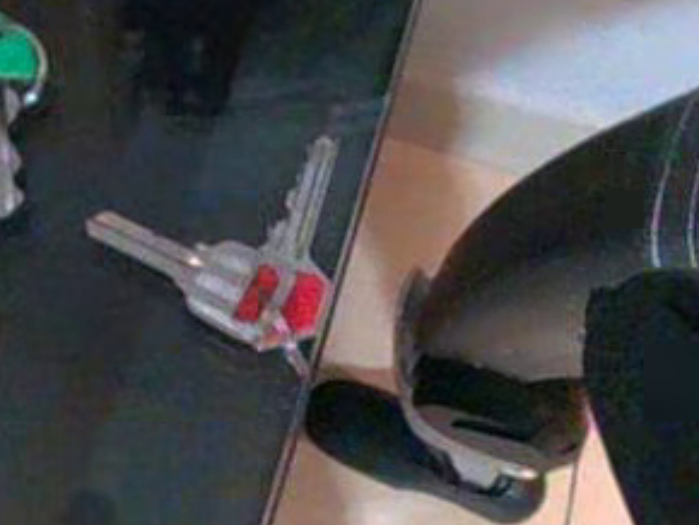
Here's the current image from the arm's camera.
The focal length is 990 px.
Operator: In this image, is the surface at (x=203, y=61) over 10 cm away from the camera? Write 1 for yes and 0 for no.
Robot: 1
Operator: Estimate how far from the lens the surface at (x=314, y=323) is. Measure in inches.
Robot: 8.4 in
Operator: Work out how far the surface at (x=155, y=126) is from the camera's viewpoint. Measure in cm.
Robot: 22.7 cm
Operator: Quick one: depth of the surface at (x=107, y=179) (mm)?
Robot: 220 mm
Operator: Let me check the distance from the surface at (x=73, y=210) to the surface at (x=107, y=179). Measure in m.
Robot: 0.011 m
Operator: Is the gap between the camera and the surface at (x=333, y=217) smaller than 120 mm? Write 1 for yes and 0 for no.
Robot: 0
